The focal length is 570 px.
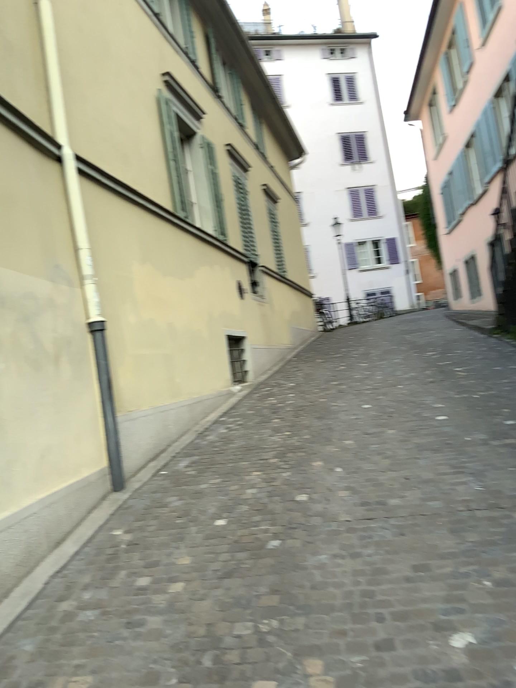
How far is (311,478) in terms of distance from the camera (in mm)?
4363

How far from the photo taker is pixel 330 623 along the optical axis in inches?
97.2

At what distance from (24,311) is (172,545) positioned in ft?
5.83

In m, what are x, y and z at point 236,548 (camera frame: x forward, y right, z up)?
(3.32, -0.13, -1.20)

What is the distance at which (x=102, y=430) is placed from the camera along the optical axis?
472 centimetres

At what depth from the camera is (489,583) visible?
2.63 m

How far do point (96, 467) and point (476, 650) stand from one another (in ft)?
10.2

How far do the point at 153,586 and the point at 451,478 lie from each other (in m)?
2.16

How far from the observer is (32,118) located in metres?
4.45

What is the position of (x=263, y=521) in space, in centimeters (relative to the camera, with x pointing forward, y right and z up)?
(366, 3, -115)

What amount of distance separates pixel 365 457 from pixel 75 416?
2.32 meters

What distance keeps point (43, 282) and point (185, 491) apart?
1.89 m

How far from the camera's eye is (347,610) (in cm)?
256

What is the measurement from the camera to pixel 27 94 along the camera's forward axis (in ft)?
14.6

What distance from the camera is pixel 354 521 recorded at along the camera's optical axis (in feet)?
11.5

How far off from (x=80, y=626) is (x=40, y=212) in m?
2.88

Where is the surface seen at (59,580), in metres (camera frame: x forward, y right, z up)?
(3.21, -1.12, -1.34)

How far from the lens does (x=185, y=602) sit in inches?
110
